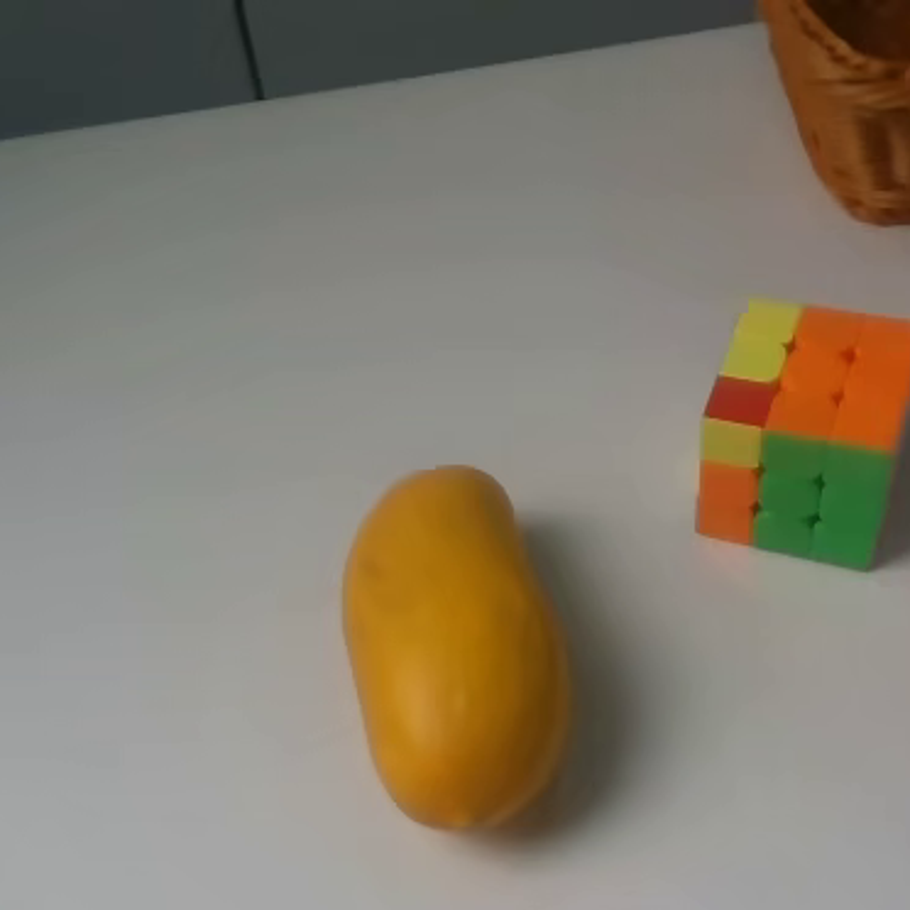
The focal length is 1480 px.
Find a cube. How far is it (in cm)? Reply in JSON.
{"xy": [813, 390], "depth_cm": 44.4}
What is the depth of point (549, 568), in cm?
48.4
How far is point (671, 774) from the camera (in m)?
0.43
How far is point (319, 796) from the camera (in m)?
0.44
